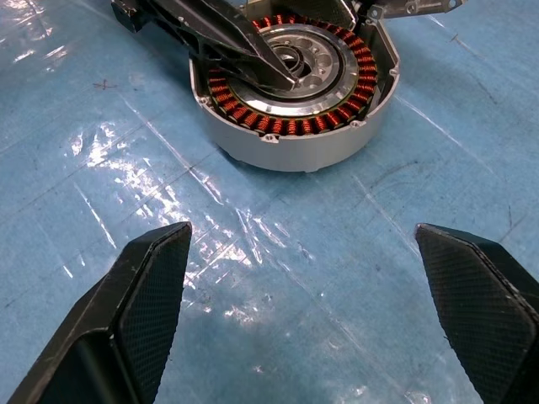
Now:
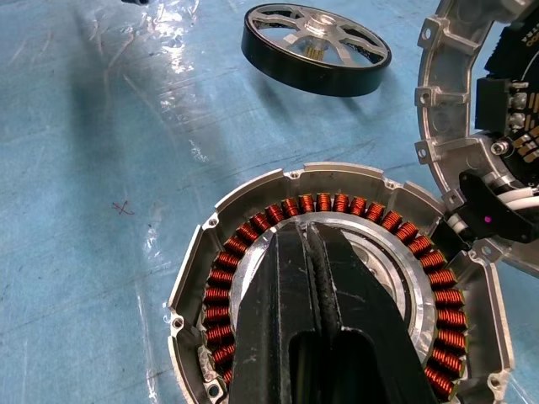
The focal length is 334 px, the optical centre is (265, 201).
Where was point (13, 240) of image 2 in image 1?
[16, 132]
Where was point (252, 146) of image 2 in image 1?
hidden
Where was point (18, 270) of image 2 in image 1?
[37, 149]
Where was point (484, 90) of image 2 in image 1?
out of view
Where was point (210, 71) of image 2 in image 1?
out of view
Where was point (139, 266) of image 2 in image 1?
[141, 116]
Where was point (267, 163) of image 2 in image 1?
hidden
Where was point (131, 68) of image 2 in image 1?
out of view
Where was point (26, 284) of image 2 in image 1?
[50, 154]
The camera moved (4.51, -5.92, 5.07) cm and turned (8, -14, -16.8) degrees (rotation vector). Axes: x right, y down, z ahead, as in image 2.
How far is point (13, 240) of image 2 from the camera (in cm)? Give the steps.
Match in image 1: (16, 132)
Lens distortion: small
With the camera's turn undone = (16, 132) rotated by (-8, 14, 16.8) degrees = (148, 137)
Shift in x = 148 - 13 = 135 px
Pixels from centre = 148 - 265 = -117 px
Depth = (focal length * move right - pixels from centre * move ahead) / shift = (334 * 4.51 - (-117) * 5.07) / 135 = (1506.34 - (-593.19)) / 135 = 2099.53 / 135 = 15.6 cm
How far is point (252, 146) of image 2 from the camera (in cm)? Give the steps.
Match in image 1: hidden, so can't triangulate
Estimated depth ≈ 17.8 cm
